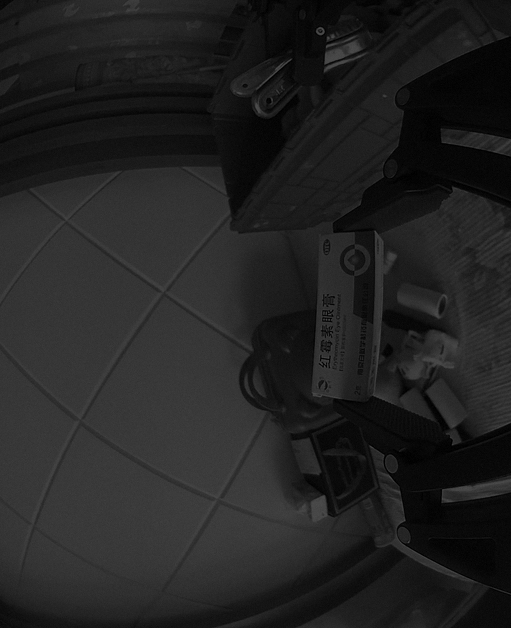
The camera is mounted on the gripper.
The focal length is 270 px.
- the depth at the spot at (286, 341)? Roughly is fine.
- I'd estimate 0.62 meters.
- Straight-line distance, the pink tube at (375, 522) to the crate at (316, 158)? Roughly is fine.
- Estimated: 0.93 meters.
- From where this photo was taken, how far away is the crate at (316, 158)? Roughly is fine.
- Its depth is about 0.31 meters.
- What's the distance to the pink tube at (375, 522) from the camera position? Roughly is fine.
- Roughly 0.57 meters from the viewpoint.
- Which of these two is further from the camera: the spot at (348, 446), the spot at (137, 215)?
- The more distant is the spot at (137, 215).
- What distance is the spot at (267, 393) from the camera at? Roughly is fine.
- 0.66 meters from the camera.
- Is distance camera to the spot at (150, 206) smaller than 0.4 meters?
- No.
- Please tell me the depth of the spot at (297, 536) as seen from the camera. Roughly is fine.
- 0.63 meters or so.
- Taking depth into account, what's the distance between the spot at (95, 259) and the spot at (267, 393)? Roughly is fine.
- Best guess: 0.62 meters.
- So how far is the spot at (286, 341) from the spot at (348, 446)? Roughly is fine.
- approx 0.35 meters
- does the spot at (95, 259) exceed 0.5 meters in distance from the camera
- Yes.
